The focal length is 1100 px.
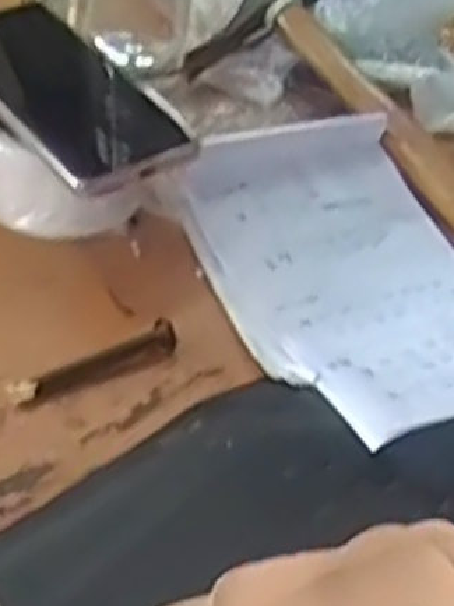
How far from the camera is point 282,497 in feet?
1.54

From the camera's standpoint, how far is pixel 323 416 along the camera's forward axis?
0.50 m

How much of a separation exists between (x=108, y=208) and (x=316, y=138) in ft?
0.45

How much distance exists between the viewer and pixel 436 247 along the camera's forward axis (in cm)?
62.4

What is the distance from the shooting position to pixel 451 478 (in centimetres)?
48.0

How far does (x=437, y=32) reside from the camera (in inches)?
31.00

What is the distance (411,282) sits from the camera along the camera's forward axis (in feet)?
1.96

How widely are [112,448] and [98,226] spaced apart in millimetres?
146

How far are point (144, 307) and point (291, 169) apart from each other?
12.8 centimetres

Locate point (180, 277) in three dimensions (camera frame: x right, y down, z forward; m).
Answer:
(-0.025, -0.014, 0.594)

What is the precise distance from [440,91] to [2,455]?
383 millimetres

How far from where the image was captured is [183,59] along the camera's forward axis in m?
0.73

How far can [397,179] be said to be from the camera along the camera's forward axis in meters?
0.65

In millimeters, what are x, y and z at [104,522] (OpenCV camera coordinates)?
(-51, 92, 456)

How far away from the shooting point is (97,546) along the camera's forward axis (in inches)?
17.61

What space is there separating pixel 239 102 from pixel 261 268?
0.543 ft

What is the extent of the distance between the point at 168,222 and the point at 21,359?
126 millimetres

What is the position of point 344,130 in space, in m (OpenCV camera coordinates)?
(0.071, -0.103, 0.661)
